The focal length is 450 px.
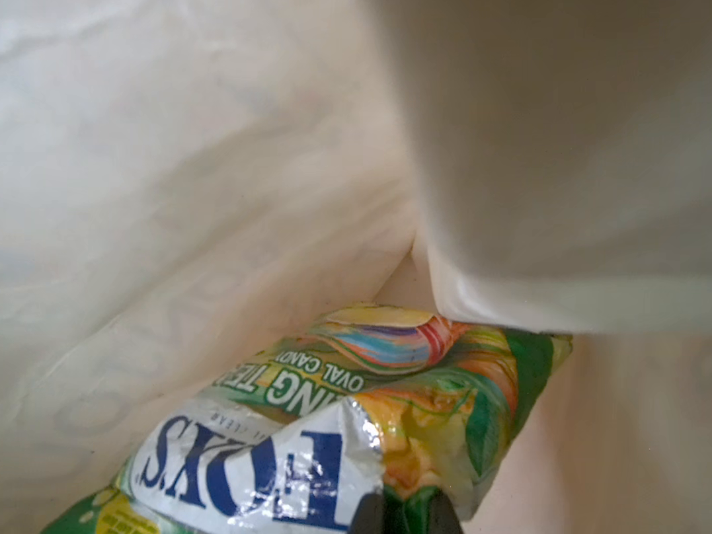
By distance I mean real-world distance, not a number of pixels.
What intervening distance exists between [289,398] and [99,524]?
0.056 metres

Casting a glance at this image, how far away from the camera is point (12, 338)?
0.121 metres

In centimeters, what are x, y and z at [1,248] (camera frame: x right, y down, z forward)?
(-6.7, -0.3, 9.3)

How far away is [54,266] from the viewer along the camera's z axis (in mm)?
105

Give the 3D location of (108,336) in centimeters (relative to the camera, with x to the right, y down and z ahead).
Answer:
(-7.4, 2.0, 14.5)

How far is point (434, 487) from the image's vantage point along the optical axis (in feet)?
0.282

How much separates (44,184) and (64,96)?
0.018m

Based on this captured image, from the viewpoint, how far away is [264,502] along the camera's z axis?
96 mm

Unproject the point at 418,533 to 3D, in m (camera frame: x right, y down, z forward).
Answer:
(0.012, 0.044, 0.078)

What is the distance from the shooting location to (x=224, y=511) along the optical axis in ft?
0.334

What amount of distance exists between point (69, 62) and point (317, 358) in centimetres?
9.1

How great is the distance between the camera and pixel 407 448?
0.294 ft

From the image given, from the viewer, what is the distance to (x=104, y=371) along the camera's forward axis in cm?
15.3

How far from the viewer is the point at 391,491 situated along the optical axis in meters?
0.084

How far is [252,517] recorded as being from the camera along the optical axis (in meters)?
0.097

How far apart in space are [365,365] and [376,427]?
1.43 inches
